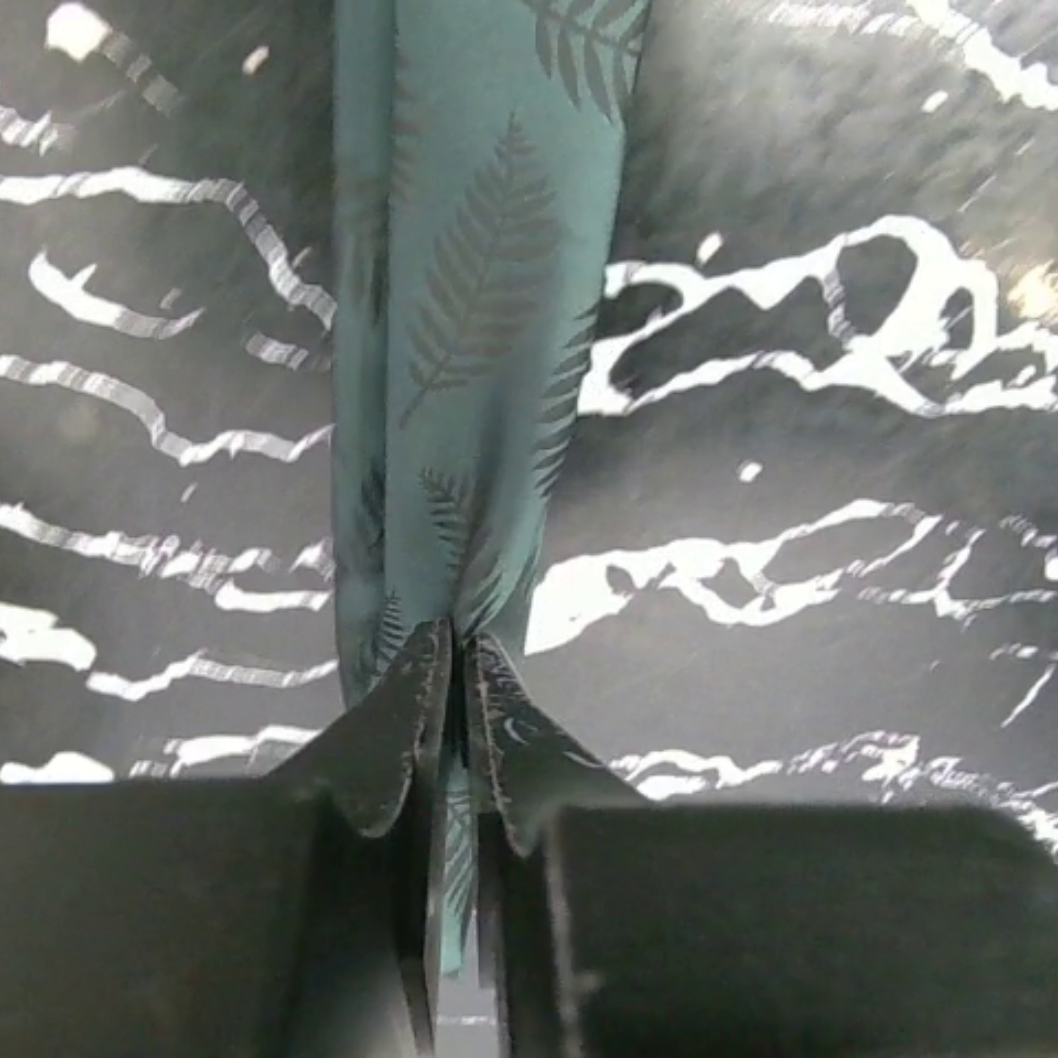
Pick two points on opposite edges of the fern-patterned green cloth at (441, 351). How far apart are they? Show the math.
Actual size ≈ 4.1 cm
Edge pixels: (336, 351), (587, 353)
Apparent size = √((587 − 336)² + (353 − 351)²) = 251 px
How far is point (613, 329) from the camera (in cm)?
13.7
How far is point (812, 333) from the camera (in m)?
0.134
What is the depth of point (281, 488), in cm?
15.9
